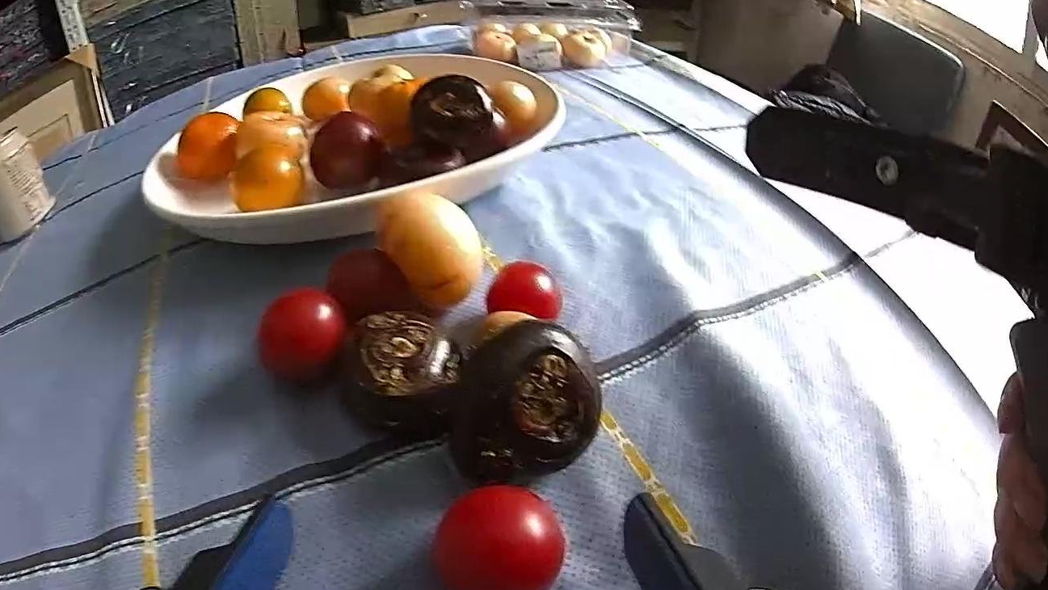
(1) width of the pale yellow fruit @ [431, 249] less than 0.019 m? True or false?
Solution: False.
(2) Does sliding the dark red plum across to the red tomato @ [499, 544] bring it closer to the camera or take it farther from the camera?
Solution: Closer.
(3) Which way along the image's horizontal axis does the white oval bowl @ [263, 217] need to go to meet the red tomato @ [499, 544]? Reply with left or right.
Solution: Right.
